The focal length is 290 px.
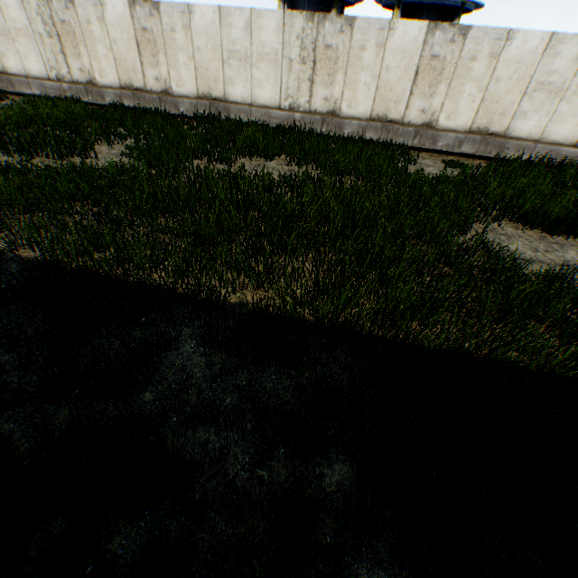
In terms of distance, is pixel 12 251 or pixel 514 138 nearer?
pixel 12 251

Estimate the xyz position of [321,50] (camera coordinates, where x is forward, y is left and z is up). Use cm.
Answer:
(1048, -119, 866)

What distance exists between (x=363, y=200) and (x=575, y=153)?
10.4 m

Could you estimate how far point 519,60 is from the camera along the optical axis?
947 cm

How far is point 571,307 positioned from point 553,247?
2.33 meters

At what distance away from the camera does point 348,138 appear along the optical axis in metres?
11.4

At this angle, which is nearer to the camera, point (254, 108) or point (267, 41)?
point (267, 41)

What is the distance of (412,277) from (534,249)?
3.97m

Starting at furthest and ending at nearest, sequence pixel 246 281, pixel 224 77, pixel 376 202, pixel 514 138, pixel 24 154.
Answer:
pixel 224 77 > pixel 514 138 > pixel 24 154 > pixel 376 202 > pixel 246 281

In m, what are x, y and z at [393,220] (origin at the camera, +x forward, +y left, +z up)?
(5.48, -1.98, 1.29)

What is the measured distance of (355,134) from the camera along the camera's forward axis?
1179cm

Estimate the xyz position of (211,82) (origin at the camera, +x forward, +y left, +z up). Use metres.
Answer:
(11.93, 3.19, 8.52)

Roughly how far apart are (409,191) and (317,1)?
13.9 metres

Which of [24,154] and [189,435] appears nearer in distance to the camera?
[189,435]

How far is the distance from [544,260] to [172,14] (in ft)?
47.5

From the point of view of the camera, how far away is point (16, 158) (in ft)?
24.6

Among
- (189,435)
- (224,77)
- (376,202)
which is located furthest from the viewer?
(224,77)

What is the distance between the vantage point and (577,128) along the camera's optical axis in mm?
10133

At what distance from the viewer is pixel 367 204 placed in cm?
563

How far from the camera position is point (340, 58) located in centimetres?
1049

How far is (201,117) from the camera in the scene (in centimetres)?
1205

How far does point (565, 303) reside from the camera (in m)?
3.94

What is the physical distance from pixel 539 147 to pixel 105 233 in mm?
14259
